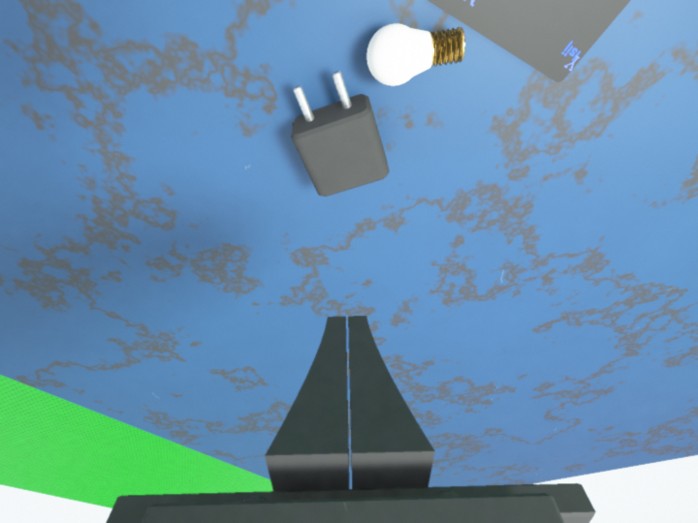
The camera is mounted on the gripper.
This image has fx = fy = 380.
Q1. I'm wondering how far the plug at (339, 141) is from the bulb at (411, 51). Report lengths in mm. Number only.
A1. 49

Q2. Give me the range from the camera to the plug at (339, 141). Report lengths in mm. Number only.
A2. 179

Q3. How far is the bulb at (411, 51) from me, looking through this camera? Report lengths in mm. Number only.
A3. 155

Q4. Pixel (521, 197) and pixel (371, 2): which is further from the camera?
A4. pixel (521, 197)

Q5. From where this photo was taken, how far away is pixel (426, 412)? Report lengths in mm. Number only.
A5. 465

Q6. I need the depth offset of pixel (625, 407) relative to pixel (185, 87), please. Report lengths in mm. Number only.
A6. 303

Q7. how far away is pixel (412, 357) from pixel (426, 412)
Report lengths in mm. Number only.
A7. 135

